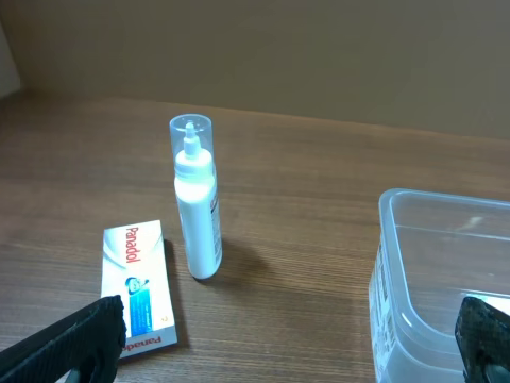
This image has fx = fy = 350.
What is the forward (approach-axis) distance from the jaw tips to the white box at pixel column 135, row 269? 151 millimeters.
How far does the bottle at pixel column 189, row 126 sit from the gripper fingertips? 180 millimeters.
You're trying to reach the white box. Move left or right? Left.
